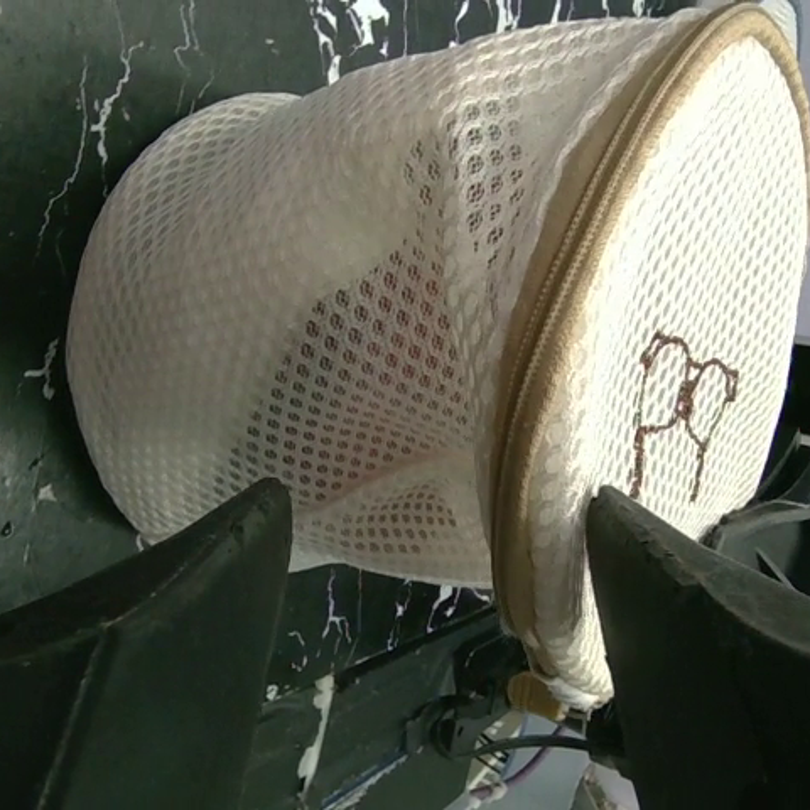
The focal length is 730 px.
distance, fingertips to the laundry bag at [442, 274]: 5 cm.
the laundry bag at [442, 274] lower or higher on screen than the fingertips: Higher.
